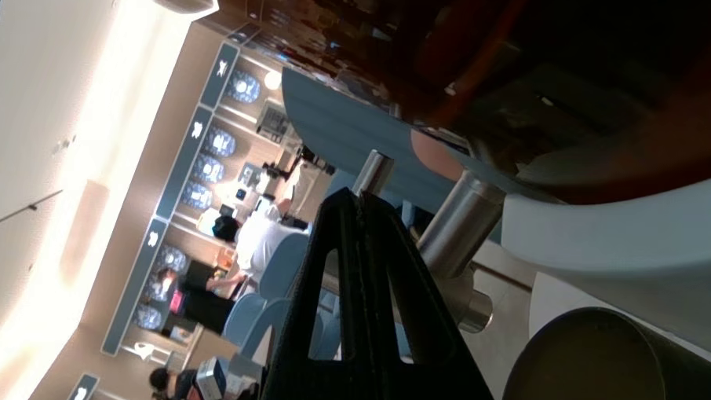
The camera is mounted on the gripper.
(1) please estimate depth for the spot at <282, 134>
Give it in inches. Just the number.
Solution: 205
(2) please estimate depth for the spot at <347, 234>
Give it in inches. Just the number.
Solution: 4
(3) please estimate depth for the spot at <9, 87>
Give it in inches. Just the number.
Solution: 144
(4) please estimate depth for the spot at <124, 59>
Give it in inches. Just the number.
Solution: 195
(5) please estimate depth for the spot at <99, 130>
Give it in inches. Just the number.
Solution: 197
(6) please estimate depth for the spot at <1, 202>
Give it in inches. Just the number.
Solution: 162
